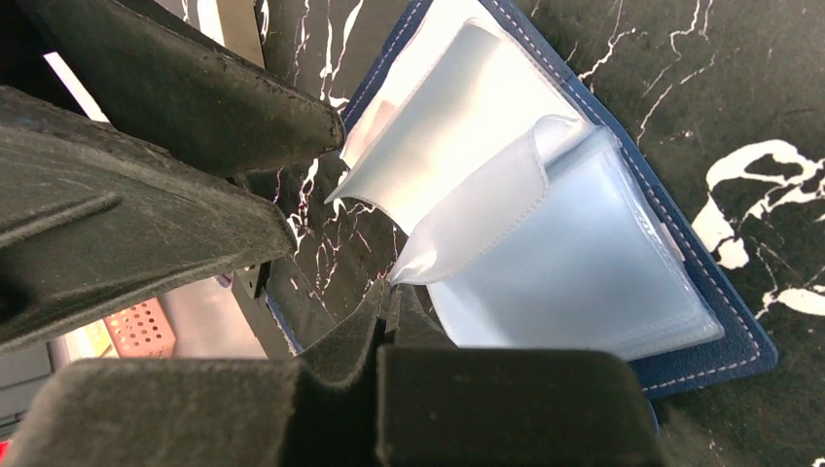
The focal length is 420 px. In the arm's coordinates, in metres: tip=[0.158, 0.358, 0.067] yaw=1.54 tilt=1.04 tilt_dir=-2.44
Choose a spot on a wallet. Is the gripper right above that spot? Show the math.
Wallet: pixel (556, 257)
Where the gripper would land: (484, 263)
Offset right in the picture ~ 0.045 m
Offset up in the picture ~ 0.013 m
Picture right, in the arm's axes = (cos(yaw), sin(yaw)) = (cos(1.54), sin(1.54)) = (0.031, 1.000)
Picture up, in the arm's axes = (-sin(yaw), cos(yaw)) = (-1.000, 0.031)
Move = offset right * picture right + offset up * picture up = 0.045 * (0.031, 1.000) + 0.013 * (-1.000, 0.031) = (-0.012, 0.045) m
Goal = tip + move = (0.158, 0.358) + (-0.012, 0.045) = (0.146, 0.403) m
Distance to move = sqrt((-0.012)**2 + 0.045**2) = 0.047 m
Lined up (within 0.02 m)? 0.047 >= 0.02, so no
